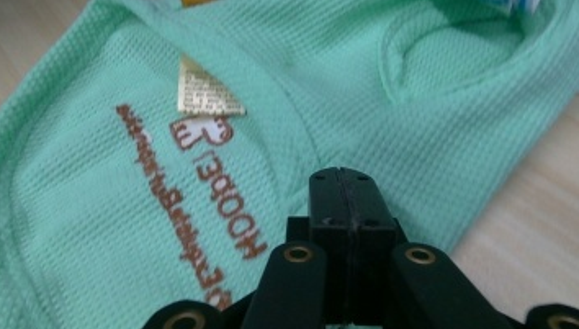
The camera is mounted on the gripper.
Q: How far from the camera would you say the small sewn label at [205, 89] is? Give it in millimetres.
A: The depth is 127 millimetres.
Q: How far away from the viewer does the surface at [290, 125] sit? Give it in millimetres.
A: 110 millimetres.
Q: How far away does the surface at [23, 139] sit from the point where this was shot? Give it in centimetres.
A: 13.6 centimetres from the camera.
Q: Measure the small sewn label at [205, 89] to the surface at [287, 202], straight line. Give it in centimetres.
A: I'd say 5.5 centimetres.
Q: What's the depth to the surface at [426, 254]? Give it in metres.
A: Close to 0.069 metres.
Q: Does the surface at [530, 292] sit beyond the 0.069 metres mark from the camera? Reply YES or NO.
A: YES
